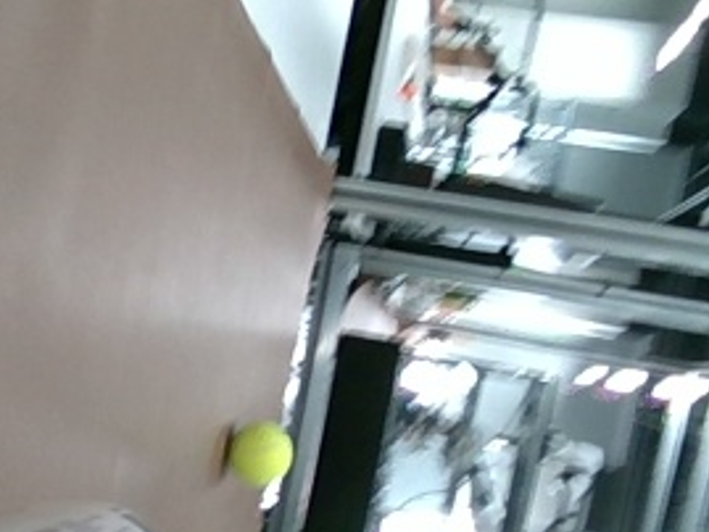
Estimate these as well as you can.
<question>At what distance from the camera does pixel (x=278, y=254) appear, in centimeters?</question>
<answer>115.8 centimeters</answer>
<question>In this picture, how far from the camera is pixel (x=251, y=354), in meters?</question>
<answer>1.097 meters</answer>
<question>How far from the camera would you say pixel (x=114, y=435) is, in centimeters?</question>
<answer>63.5 centimeters</answer>
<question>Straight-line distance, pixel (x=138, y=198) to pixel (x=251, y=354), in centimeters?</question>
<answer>50.4 centimeters</answer>
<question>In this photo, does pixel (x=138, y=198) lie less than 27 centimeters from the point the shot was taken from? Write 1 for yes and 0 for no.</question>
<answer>0</answer>
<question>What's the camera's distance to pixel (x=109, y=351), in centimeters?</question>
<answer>60.2 centimeters</answer>
